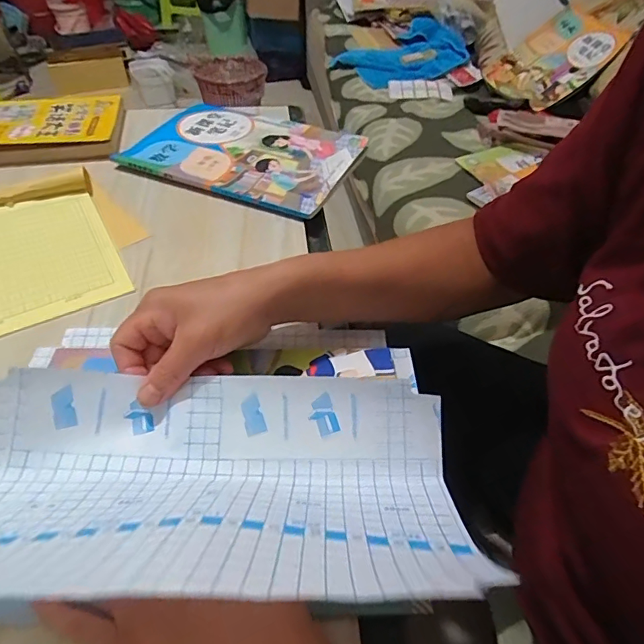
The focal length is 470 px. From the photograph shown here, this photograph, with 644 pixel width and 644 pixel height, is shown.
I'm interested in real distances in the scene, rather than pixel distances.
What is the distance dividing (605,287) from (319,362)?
0.643 ft

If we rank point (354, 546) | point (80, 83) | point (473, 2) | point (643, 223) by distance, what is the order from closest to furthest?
point (354, 546)
point (643, 223)
point (473, 2)
point (80, 83)

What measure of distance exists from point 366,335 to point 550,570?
221 mm

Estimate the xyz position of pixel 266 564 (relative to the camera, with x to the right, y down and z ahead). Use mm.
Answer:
(-22, 96, 187)

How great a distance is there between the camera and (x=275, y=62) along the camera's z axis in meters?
2.215

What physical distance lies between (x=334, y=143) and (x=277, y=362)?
351 mm

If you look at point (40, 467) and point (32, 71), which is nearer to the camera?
point (40, 467)

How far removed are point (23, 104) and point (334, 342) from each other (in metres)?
0.573

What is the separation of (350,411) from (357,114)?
3.141 ft

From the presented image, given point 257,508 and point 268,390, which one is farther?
point 268,390

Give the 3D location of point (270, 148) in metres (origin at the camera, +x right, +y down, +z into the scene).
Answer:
(-0.064, -0.215, 0.588)

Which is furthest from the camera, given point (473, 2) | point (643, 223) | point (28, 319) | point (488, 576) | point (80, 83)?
point (80, 83)

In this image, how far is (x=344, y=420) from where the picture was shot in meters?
0.306

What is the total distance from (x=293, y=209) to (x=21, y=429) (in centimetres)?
32.2

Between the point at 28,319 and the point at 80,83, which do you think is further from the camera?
the point at 80,83

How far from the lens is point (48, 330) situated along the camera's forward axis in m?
0.399

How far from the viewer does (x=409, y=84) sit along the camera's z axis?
1158 mm

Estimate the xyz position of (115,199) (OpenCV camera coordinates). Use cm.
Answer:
(-23.9, -14.2, 54.8)

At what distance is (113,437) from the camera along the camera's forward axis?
0.311 m

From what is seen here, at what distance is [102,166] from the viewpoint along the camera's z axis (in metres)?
0.574

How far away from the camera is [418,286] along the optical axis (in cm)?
37.3

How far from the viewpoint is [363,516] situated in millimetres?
254

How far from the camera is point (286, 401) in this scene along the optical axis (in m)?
0.311
